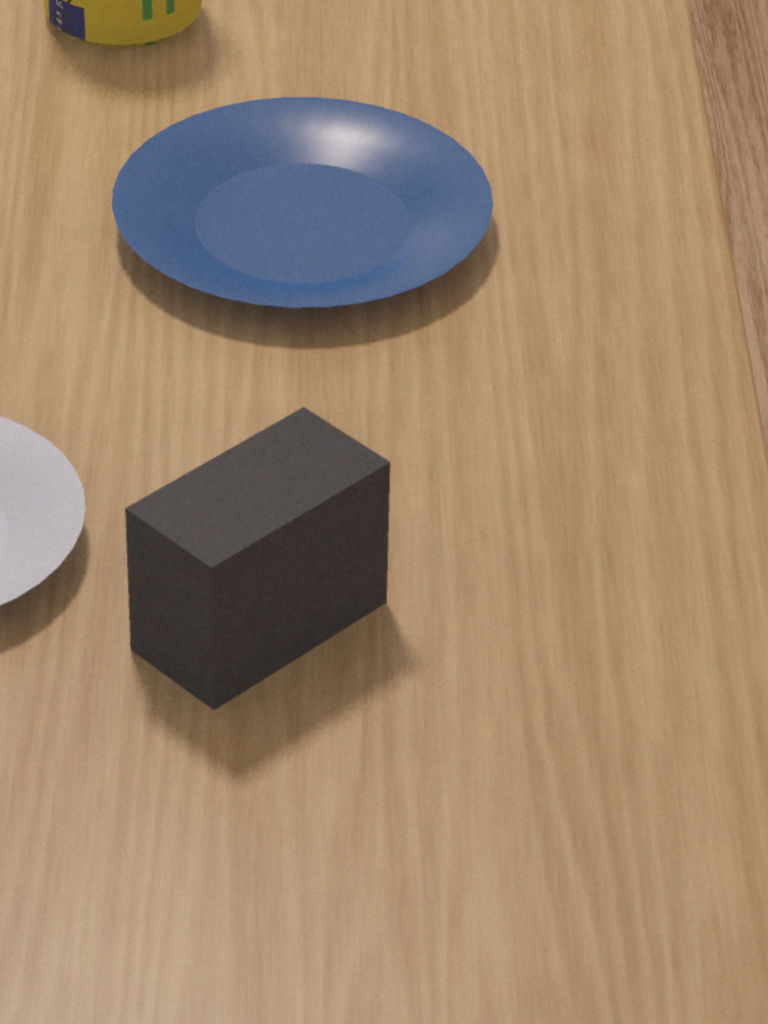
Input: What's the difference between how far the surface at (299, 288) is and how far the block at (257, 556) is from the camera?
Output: 0.25m.
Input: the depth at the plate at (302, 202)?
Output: 1.65m.
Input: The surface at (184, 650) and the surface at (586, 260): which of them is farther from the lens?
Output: The surface at (586, 260).
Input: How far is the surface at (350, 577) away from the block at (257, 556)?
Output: 0.07m.
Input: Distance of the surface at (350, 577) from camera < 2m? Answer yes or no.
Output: Yes.
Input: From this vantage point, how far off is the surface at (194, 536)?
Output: 1.33m.
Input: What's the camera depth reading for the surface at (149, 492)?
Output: 1.47m.
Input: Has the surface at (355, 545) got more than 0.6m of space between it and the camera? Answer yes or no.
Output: Yes.
